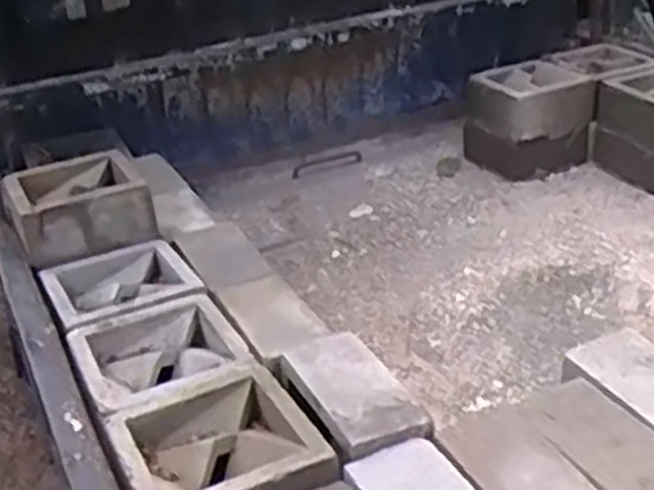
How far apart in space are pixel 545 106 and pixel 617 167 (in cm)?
20.4

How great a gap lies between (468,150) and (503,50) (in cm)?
27.5

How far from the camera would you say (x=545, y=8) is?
202.6cm

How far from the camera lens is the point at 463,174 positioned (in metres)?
1.97

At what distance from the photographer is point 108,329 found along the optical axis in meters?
1.16

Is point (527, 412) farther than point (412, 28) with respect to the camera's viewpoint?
No

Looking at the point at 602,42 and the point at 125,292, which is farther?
the point at 602,42

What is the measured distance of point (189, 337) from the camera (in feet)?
3.86

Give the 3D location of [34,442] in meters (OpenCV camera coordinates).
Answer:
(-0.733, 0.495, 2.220)

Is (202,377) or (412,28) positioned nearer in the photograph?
(202,377)

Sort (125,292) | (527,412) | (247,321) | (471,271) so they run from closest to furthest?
1. (527,412)
2. (247,321)
3. (125,292)
4. (471,271)

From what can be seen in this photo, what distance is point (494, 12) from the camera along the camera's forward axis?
198.8 cm

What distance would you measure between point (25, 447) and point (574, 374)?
1.60 m

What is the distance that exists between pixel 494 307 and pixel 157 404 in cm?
67.2

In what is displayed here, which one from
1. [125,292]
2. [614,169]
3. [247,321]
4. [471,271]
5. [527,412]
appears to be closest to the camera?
[527,412]

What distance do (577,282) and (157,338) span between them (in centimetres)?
74.3

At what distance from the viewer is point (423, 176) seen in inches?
77.51

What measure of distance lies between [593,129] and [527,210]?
0.830 feet

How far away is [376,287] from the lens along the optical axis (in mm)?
1588

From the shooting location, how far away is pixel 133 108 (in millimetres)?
1844

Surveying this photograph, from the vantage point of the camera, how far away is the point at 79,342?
3.712ft

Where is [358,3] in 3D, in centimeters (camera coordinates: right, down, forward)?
(7.0, -54.2, 200.6)

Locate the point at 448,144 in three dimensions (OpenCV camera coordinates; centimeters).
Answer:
(28.9, -23.8, 213.1)
